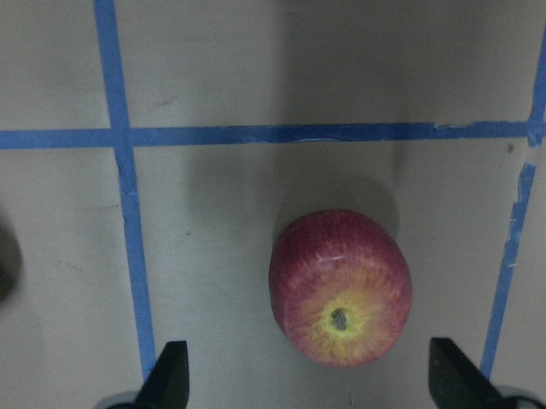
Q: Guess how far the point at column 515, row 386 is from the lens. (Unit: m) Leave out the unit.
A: 0.301
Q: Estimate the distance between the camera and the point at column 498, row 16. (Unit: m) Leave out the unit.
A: 0.211
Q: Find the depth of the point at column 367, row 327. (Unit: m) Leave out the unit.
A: 0.192
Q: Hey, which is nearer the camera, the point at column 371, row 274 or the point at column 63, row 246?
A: point at column 371, row 274
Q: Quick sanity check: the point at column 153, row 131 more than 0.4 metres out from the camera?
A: No
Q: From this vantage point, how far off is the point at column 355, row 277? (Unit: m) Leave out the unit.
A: 0.185
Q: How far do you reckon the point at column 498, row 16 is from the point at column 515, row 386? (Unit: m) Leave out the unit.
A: 0.264
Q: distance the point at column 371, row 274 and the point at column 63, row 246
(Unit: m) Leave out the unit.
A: 0.172
